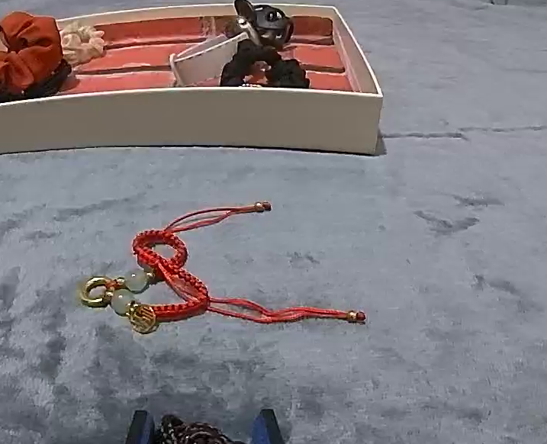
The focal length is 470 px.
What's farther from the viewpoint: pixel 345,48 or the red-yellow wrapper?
I can't see the red-yellow wrapper here.
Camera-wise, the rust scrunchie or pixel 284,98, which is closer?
pixel 284,98
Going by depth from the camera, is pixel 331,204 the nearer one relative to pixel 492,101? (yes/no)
yes
